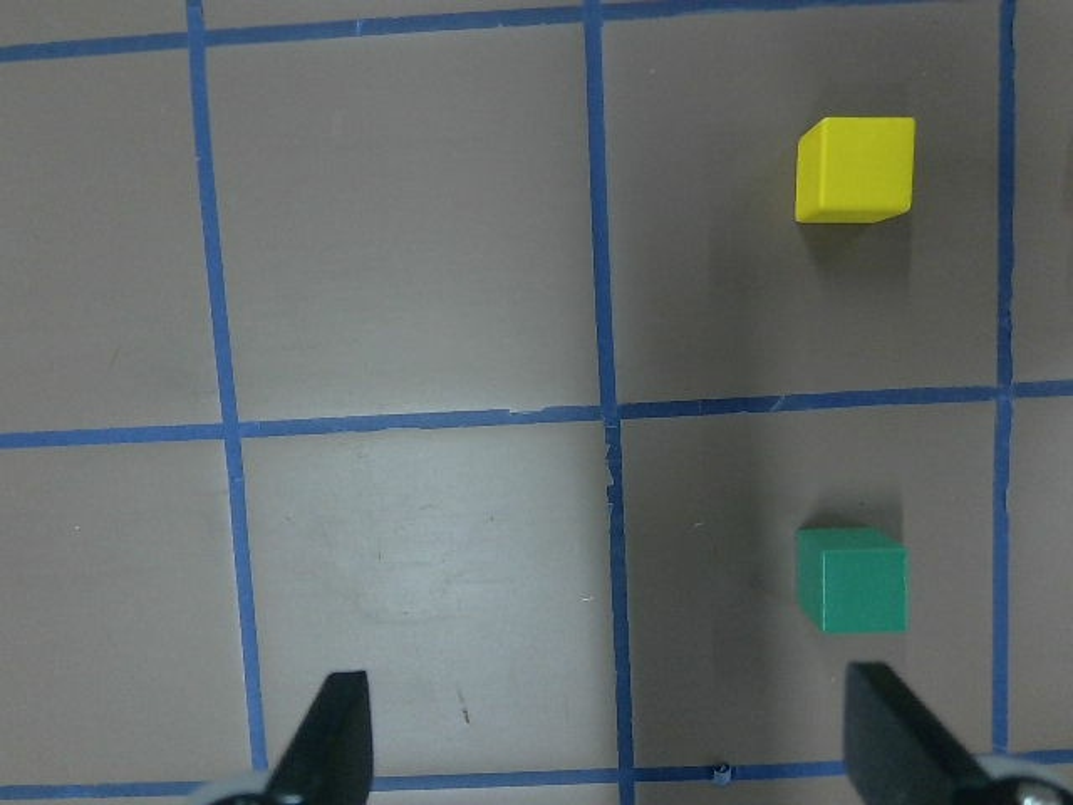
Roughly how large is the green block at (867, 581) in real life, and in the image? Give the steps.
Physical span ~ 6.1 cm
Edge pixels: (798, 581), (907, 581)
Span in the image = 907 - 798 = 109 px
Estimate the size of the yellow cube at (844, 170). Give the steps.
Physical span ~ 6.2 cm
Edge pixels: (797, 170), (912, 170)
Span in the image = 912 - 797 = 115 px
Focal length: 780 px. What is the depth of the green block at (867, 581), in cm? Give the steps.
Depth = focal length * physical span / span in the image = 780 * 6.1 / 109 = 43.7 cm
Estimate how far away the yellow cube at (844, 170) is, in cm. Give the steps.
Depth = focal length * physical span / span in the image = 780 * 6.2 / 115 = 42.1 cm
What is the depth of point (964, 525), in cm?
48.5
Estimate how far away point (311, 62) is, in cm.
46.8
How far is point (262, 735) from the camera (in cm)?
50.9
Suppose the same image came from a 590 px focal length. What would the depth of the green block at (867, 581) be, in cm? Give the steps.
Depth = focal length * physical span / span in the image = 590 * 6.1 / 109 = 33.0 cm
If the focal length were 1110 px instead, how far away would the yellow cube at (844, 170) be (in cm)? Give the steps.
Depth = focal length * physical span / span in the image = 1110 * 6.2 / 115 = 59.8 cm
